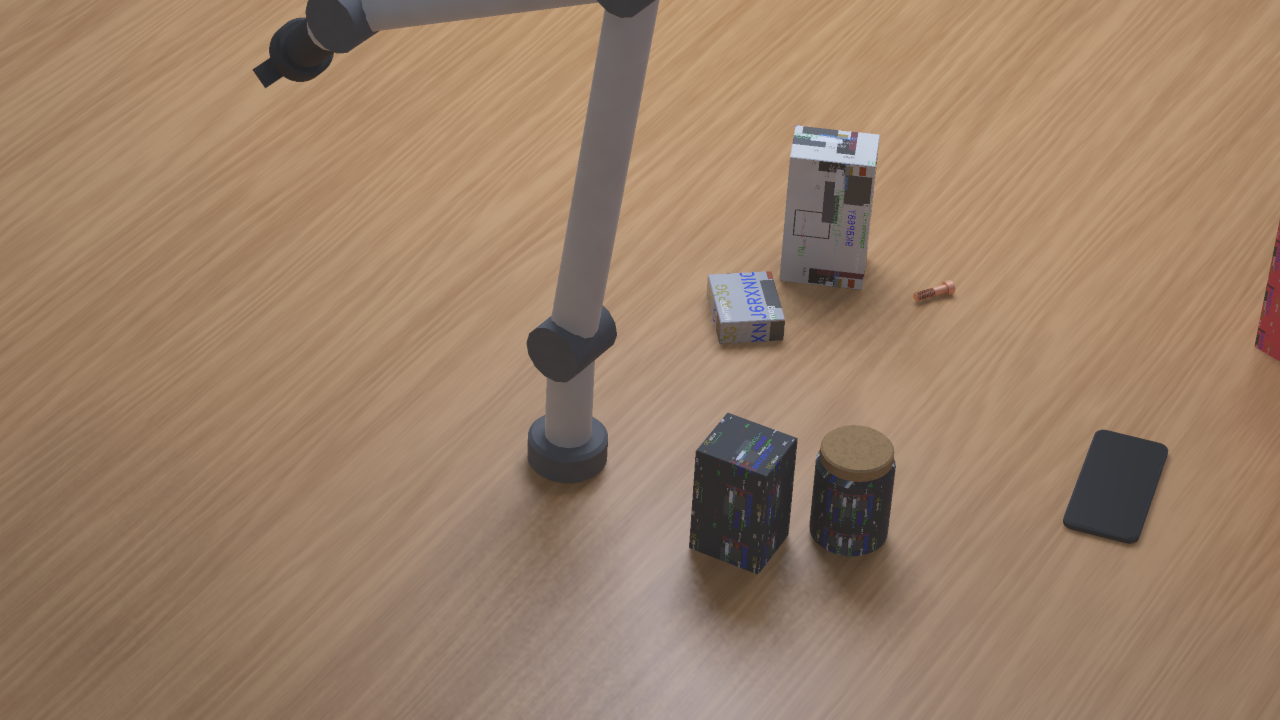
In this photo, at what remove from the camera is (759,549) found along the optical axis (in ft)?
10.65

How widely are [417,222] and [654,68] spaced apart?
1.359 feet

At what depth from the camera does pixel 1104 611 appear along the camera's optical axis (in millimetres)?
3247

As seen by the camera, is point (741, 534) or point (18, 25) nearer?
point (741, 534)

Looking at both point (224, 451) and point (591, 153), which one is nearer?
point (591, 153)

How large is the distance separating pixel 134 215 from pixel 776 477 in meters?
0.87

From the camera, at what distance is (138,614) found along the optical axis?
3.19m

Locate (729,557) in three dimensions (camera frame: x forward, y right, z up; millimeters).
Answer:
(3271, 87, -192)

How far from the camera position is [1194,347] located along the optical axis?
3.58 meters

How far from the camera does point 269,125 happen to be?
3.83m

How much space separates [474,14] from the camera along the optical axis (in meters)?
3.06

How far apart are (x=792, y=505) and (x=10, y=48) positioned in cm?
117.2

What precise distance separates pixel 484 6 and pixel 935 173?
90.3cm

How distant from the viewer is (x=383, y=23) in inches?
122.19

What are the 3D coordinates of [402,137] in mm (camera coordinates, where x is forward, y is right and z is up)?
(3819, -269, 252)

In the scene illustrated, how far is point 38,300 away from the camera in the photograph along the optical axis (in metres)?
3.56

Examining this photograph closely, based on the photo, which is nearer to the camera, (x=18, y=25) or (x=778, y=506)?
(x=778, y=506)
